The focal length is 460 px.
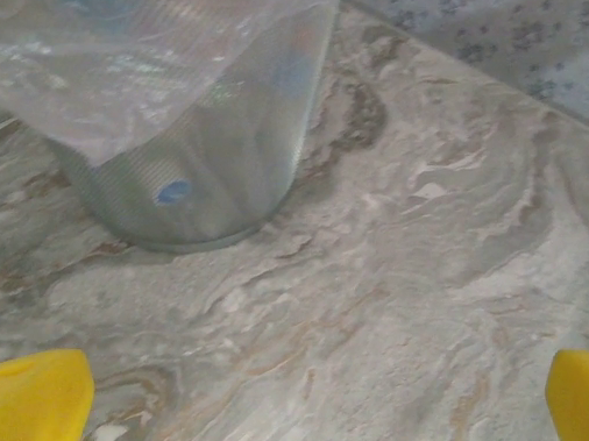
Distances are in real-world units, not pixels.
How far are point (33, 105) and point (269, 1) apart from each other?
12.3 cm

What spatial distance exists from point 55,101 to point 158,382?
0.725ft

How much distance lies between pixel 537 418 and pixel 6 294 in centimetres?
43.9

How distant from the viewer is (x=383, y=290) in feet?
1.349

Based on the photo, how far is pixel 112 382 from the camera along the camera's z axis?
348 millimetres

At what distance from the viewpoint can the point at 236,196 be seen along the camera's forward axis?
37.1 centimetres

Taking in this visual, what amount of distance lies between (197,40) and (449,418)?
32.6cm

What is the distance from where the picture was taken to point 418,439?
347 millimetres

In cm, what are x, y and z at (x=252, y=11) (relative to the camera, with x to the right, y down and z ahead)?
(-2.0, -10.1, 21.6)

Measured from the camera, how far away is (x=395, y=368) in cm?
37.4

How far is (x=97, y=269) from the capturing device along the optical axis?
0.395 m

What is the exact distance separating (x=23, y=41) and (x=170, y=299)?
230 mm

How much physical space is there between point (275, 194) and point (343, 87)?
0.685ft

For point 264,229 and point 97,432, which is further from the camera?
point 264,229

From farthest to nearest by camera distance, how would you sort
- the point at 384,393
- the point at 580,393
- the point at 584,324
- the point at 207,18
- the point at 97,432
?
the point at 584,324, the point at 384,393, the point at 97,432, the point at 207,18, the point at 580,393

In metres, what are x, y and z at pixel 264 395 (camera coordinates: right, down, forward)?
(-0.023, 0.133, 0.354)

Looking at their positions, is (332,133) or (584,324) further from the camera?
(332,133)

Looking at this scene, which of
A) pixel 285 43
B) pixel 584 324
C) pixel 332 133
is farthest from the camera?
pixel 332 133

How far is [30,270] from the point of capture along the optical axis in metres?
0.389

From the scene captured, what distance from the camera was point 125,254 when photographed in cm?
40.5

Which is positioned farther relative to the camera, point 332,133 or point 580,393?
point 332,133

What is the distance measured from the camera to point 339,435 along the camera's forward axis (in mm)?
343

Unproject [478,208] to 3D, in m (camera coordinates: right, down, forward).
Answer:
(0.194, -0.012, 0.472)
